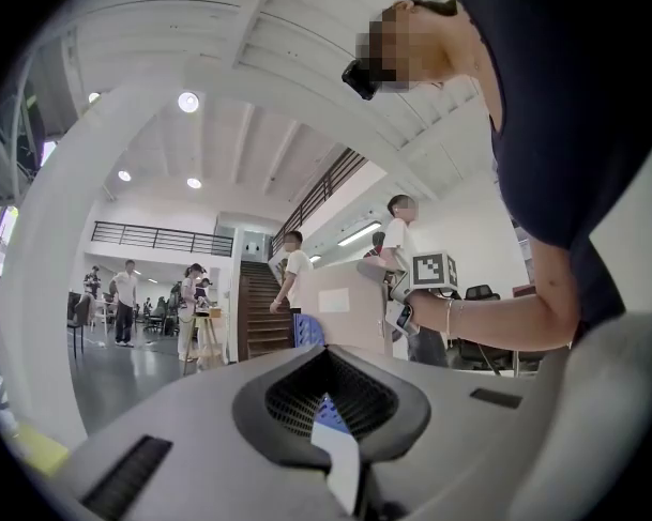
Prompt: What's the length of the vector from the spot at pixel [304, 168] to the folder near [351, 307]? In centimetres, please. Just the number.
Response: 705.8

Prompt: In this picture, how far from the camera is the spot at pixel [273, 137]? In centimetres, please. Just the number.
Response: 473.8

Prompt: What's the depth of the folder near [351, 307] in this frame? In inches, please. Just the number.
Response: 13.9

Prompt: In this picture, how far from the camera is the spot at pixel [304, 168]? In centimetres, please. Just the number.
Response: 614.2

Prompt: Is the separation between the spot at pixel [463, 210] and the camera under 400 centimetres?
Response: Yes

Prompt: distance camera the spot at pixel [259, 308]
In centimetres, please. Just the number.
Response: 344.0

